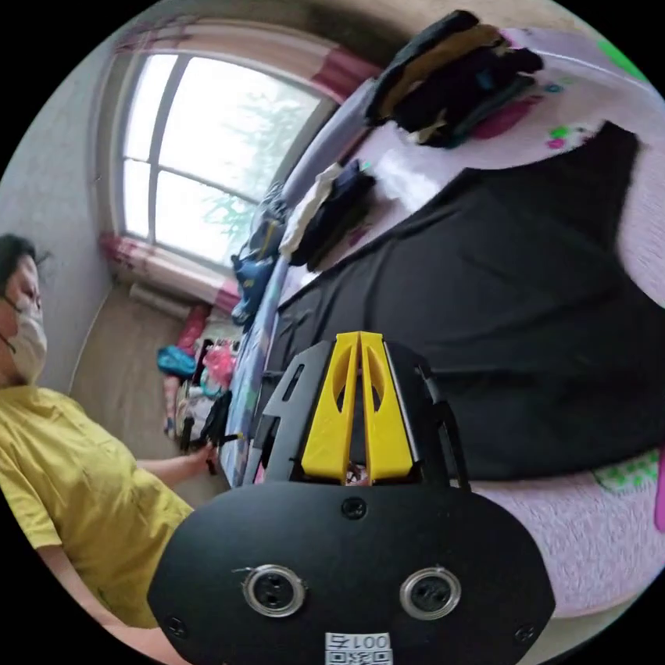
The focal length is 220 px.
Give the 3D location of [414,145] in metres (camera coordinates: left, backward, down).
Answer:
(-0.220, -0.466, -0.536)

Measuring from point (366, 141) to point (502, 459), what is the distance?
1.355 m

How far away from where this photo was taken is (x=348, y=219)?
60.2 cm

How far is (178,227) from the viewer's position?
213.1cm

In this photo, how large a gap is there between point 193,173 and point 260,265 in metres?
1.390

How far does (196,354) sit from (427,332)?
117.06 inches

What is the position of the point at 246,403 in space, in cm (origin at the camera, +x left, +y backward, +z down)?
(38.5, -91.0, 31.0)

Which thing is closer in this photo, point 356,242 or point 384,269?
point 384,269

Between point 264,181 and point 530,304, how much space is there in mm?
2284

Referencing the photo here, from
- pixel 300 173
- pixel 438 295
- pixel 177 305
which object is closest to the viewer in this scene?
pixel 438 295

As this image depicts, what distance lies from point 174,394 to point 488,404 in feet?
9.877

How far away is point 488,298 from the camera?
0.202 m

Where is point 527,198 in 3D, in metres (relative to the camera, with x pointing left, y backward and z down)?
(-0.235, -0.172, -0.170)

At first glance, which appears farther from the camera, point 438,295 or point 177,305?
point 177,305

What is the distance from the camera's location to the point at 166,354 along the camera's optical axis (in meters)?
2.318

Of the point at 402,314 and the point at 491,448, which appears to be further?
the point at 402,314

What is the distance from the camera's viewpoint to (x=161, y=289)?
276.0cm

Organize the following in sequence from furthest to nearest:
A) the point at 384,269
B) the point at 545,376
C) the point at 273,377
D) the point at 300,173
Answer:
the point at 300,173 → the point at 273,377 → the point at 384,269 → the point at 545,376

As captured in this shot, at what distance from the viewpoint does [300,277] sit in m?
0.931

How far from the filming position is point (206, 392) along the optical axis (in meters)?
1.869

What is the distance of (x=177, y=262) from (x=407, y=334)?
9.999 feet

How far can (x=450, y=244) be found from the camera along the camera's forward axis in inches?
10.74

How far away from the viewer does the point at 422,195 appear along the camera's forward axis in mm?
375
